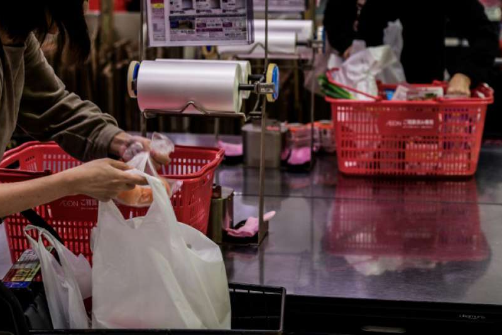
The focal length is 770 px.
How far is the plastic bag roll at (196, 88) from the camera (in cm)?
211.7
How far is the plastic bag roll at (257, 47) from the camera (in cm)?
319.3
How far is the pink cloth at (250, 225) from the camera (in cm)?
234.8
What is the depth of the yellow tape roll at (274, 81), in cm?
219.7
